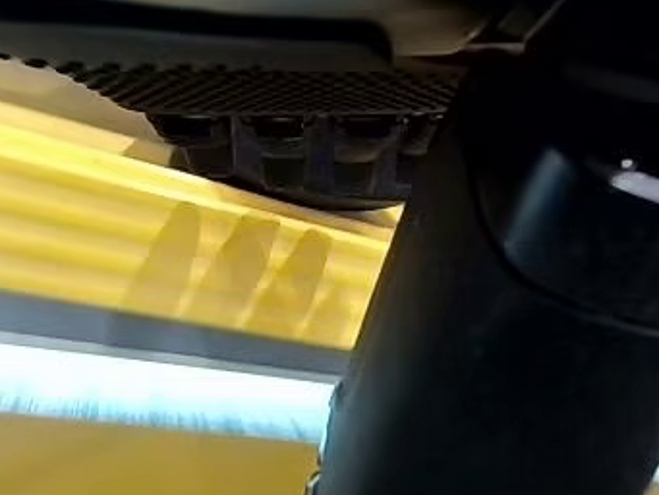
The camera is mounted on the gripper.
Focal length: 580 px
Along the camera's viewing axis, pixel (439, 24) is 61 mm out.
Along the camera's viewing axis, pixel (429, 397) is 77 mm out.
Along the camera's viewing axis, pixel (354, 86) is 77 mm out.
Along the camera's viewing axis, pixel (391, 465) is 82 mm out.
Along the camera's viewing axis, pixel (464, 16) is 59 mm out.
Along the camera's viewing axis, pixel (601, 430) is 72 mm out.
